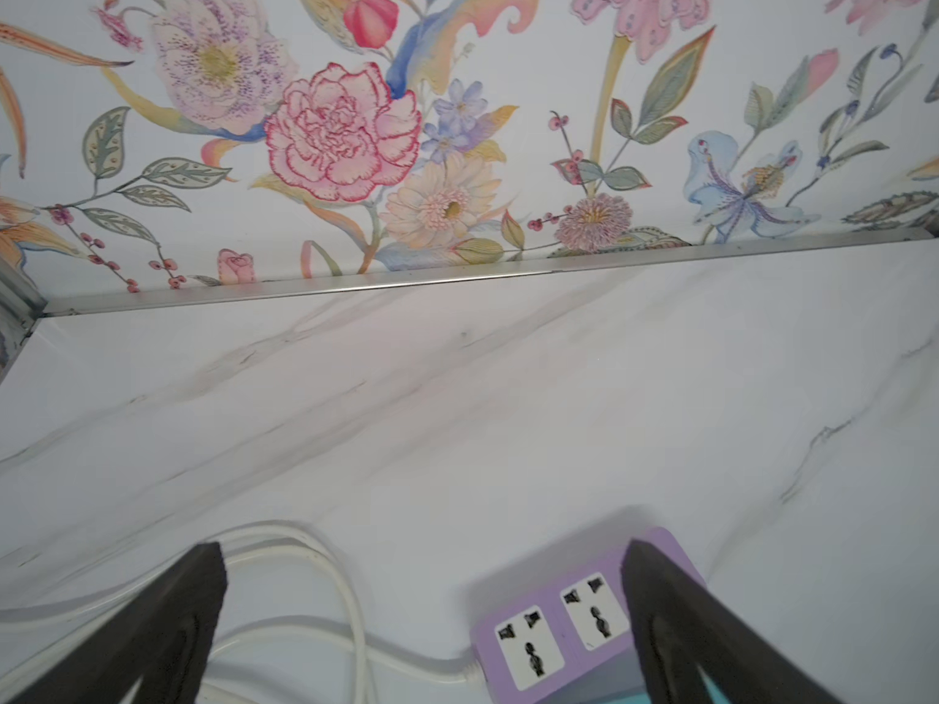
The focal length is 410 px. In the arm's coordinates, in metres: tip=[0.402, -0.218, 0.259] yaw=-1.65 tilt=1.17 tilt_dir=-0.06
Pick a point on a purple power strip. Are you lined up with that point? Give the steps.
Purple power strip: pixel (562, 628)
Where the gripper would land if it went straight down: (435, 657)
Gap right in the image: about 0.082 m
Gap up in the image: about 0.013 m
Image right, in the arm's axes = (cos(yaw), sin(yaw)) = (cos(-1.65), sin(-1.65)) = (-0.079, -0.997)
Image up, in the arm's axes = (-sin(yaw), cos(yaw)) = (0.997, -0.079)
Move = gap right * image right + gap up * image up = 0.082 * (-0.079, -0.997) + 0.013 * (0.997, -0.079) = (0.006, -0.083) m
New position = tip + move = (0.402, -0.218) + (0.006, -0.083) = (0.408, -0.301) m
Distance to move = sqrt(0.006^2 + (-0.083)^2) = 0.083 m
Lined up (within 0.02 m)? 0.083 >= 0.02, so no
